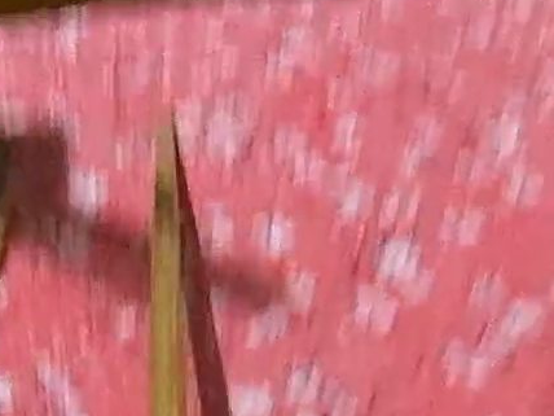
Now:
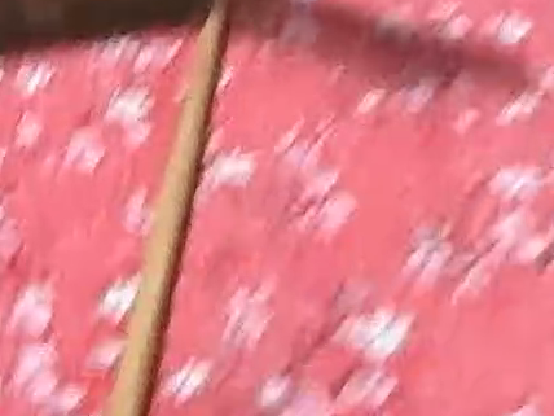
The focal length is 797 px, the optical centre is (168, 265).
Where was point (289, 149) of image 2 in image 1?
[50, 370]
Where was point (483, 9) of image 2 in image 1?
[252, 210]
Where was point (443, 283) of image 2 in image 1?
out of view
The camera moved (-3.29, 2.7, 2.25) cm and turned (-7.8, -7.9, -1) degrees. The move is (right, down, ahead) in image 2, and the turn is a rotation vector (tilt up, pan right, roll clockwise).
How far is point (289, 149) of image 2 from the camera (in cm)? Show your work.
Same point in image 1: (50, 370)
Lens distortion: small
Corrected for the turn = (50, 370) rotated by (7.8, 7.9, 1) degrees = (161, 259)
Shift in x = 161 − 289 = -128 px
Pixels from centre = 161 − 168 = -7 px
Depth = (focal length × move right − pixels from centre × move ahead) ÷ shift = (797 × (-3.29) − (-7) × 2.25) ÷ (-128) = (-2622.13 − (-15.75)) ÷ (-128) = -2606.38 ÷ (-128) = 20.4 cm
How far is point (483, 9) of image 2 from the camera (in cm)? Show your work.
Same point in image 1: (252, 210)
Lens distortion: too large to triangulate
Estimated depth ≈ 21.3 cm
